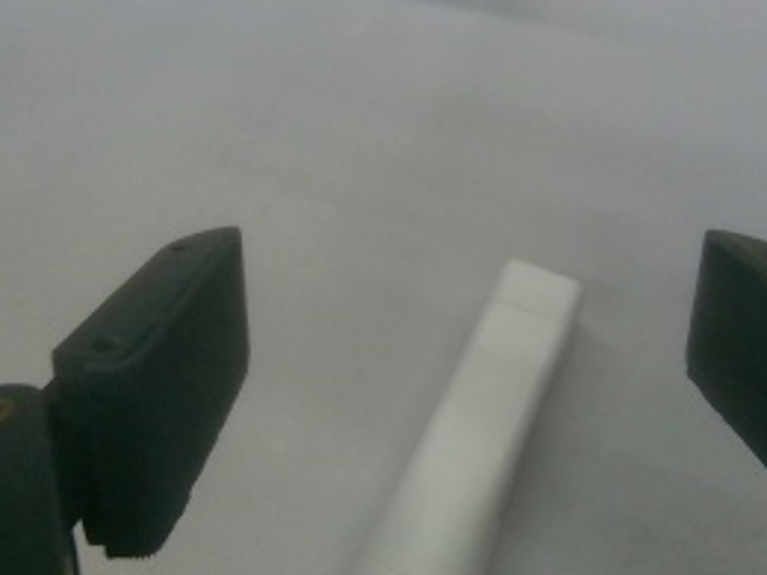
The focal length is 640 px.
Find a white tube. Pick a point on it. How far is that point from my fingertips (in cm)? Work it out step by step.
Where the fingertips would meet: pixel (459, 258), depth ~ 11.2 cm
White tube: pixel (435, 538), depth ~ 12.0 cm
Ahead = object depth - fingertip depth = 12.0 - 11.2 = 0.8 cm
Right of the fingertips ~ -0.4 cm
Down from the fingertips ~ 5.3 cm
Straight-line distance = sqrt(ahead**2 + right**2 + down**2) = sqrt(0.8**2 + (-0.4)**2 + 5.3**2) = 5.4 cm
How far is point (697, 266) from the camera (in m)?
0.165
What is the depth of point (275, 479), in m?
0.153
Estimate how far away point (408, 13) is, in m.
0.229
